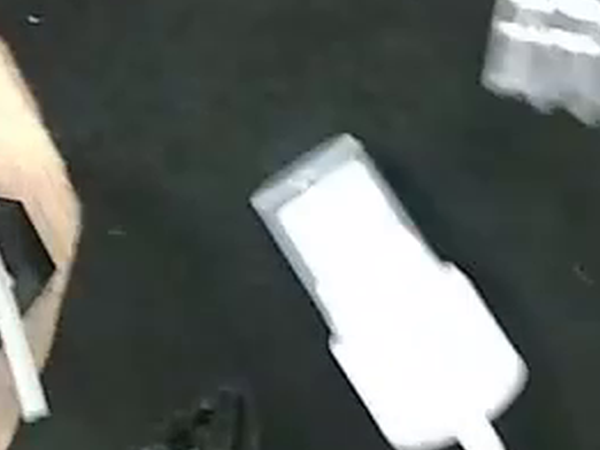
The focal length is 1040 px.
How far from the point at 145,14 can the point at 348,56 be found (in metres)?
0.03

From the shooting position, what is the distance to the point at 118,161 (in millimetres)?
162

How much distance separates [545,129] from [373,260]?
31 millimetres

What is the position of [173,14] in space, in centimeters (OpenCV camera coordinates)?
(-1.8, -3.0, 15.1)

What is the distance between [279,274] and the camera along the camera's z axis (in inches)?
6.50

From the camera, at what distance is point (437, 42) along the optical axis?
5.77 inches

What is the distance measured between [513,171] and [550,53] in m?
0.03

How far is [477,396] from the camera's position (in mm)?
162

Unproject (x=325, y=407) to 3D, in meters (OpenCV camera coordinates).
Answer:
(0.004, 0.031, 0.173)

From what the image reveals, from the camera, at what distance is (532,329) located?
0.530ft

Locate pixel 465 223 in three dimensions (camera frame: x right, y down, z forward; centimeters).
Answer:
(2.5, 0.0, 15.7)

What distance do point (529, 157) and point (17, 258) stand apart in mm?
84

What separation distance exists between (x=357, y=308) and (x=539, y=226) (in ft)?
0.10

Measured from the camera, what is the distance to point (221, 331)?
6.73 inches

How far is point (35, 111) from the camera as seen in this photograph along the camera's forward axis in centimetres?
16.2

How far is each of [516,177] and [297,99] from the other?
34 mm

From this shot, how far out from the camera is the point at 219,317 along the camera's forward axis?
170 millimetres

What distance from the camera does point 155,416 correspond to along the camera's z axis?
180 millimetres
